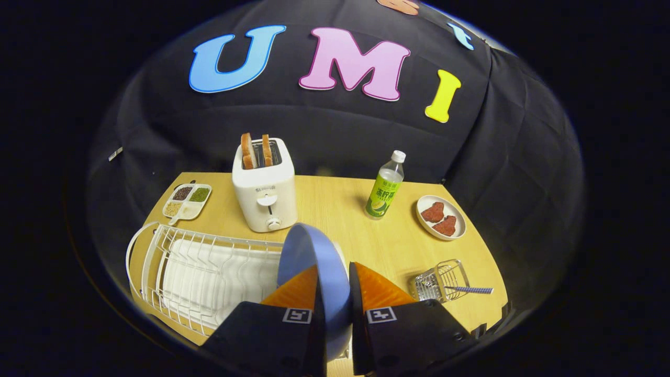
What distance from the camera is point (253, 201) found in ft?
0.93

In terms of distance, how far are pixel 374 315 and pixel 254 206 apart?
0.30m

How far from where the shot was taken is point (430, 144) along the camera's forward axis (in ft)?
2.23

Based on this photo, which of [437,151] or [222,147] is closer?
[222,147]

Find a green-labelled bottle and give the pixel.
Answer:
(387, 186)

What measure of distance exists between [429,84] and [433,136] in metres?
0.29

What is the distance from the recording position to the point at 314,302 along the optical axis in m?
0.08

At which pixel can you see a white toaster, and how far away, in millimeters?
(264, 197), 285 millimeters

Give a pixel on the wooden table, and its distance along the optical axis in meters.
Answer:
(335, 209), 0.466 meters

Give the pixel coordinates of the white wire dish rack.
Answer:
(198, 272)

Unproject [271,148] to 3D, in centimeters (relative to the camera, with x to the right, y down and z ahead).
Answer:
(-16.4, -12.8, 37.5)

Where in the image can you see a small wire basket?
(439, 279)

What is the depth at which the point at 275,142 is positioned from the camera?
1.308 feet

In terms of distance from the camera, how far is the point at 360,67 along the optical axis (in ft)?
1.24

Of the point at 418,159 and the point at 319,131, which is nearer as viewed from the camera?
the point at 319,131

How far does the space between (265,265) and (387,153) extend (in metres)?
0.61

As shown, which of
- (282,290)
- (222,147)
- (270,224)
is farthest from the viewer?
(222,147)

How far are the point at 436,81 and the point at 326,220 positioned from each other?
71.7cm

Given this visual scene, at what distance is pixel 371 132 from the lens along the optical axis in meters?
0.57

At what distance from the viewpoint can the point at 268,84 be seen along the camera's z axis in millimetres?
365

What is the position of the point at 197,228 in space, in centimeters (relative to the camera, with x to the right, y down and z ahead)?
(-36.1, 9.6, 31.5)

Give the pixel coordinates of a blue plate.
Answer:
[309, 256]

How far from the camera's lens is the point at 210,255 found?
271 millimetres
